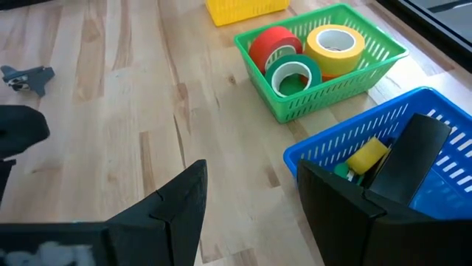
1. The green roll at x=292, y=65 — how far ahead of the fingertips along the approach axis?
17.8 cm
2. The red roll at x=276, y=39 — how far ahead of the fingertips along the approach axis?
18.2 cm
3. The green basket at x=384, y=51 — how far ahead of the fingertips along the approach axis?
17.9 cm
4. The blue basket at x=441, y=200 — how far ahead of the fingertips along the approach axis?
7.7 cm
5. Should the end effector go left or right so it's aligned with the blue basket at x=441, y=200?
Right
6. alignment move for the green basket at x=384, y=51?
Right by 15.3 cm and up by 4.6 cm
